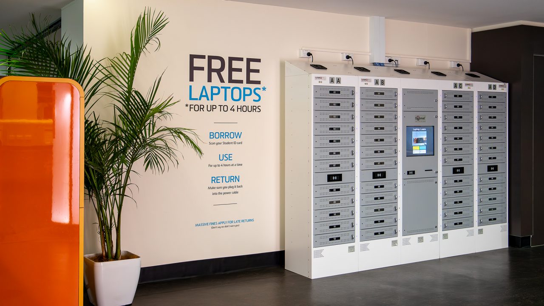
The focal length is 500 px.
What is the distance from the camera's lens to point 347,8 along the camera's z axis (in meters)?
5.62

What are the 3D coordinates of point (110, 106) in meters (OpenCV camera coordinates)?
(-1.54, -0.44, 4.71)

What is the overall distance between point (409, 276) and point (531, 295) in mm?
1142

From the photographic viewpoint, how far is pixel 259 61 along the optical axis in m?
5.45

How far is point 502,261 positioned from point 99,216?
4.50m

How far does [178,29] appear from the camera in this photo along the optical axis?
501 cm

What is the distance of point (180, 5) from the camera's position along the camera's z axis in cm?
501

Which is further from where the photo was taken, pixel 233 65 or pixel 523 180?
pixel 523 180

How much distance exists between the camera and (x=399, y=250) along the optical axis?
563 centimetres

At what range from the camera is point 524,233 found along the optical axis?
6422mm

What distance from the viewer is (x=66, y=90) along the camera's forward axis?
348 centimetres

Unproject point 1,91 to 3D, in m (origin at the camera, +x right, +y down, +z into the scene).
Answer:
(-1.80, -0.41, 3.28)

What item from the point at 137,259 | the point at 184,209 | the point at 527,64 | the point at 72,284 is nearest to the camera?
the point at 72,284

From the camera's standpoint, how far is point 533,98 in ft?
21.2

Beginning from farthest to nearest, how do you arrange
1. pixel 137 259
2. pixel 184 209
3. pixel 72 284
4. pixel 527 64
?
pixel 527 64 > pixel 184 209 > pixel 137 259 > pixel 72 284

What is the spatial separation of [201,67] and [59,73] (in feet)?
4.89

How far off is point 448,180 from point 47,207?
4.50 metres

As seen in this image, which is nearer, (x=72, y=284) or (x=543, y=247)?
(x=72, y=284)

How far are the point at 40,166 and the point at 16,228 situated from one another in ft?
1.44

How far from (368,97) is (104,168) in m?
2.86

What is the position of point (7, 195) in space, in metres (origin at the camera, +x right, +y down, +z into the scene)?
(-1.76, 0.28, 3.30)

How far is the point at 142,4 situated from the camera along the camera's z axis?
483cm

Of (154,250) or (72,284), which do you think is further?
(154,250)
